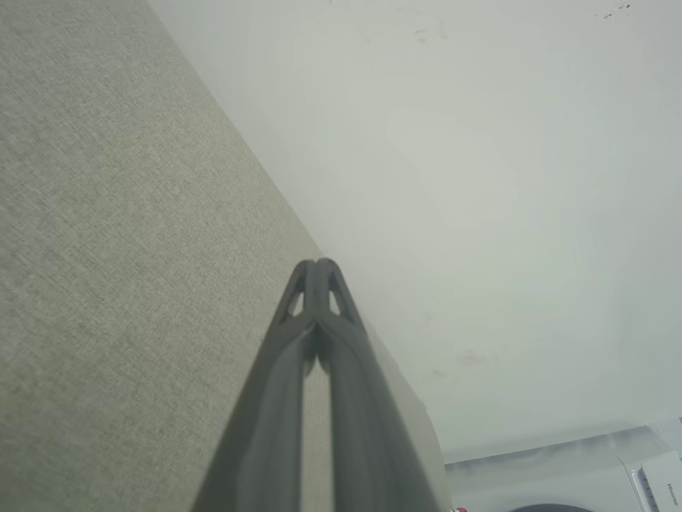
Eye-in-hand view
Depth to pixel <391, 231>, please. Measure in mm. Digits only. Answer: 674
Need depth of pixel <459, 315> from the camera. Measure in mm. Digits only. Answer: 786
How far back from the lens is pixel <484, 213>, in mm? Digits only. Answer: 648
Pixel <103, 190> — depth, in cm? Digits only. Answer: 18.6
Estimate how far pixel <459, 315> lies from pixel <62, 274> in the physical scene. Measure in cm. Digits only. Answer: 75.3
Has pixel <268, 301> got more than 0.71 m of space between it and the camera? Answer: no
